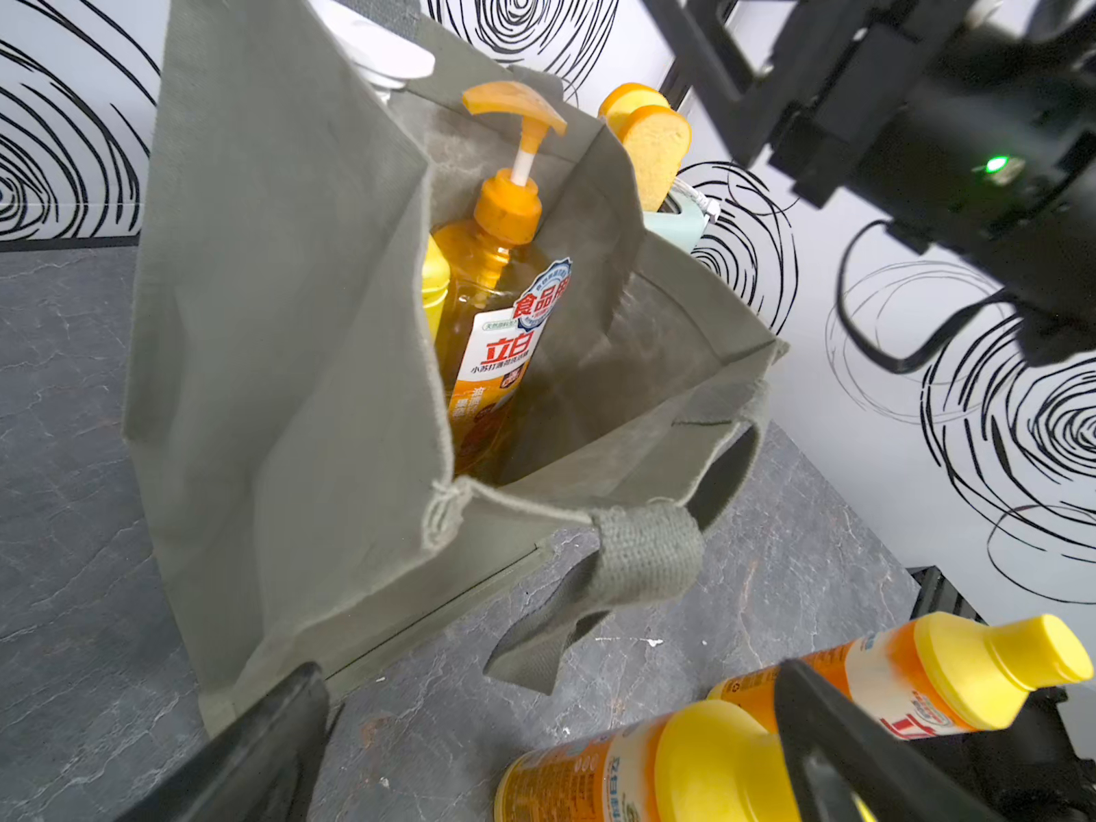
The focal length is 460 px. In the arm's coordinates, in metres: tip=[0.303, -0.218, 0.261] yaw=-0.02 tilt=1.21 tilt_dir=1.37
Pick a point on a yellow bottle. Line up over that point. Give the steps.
Yellow bottle: at (944, 675)
Where the gripper would land: (366, 776)
Error right in the image ≈ 0.255 m
Error up in the image ≈ 0.034 m
Image right, in the arm's axes = (cos(yaw), sin(yaw)) = (cos(-0.02), sin(-0.02)) = (1.000, -0.020)
Image up, in the arm's axes = (-sin(yaw), cos(yaw)) = (0.020, 1.000)
Move = error right × image right + error up × image up = 0.255 × (1.000, -0.020) + 0.034 × (0.020, 1.000) = (0.256, 0.029) m
Target = tip + move = (0.303, -0.218) + (0.256, 0.029) = (0.559, -0.189) m
Length of the move = √(0.256² + 0.029²) = 0.258 m
Lined up before moving (within 0.02 m)? 0.258 ≥ 0.02, so no
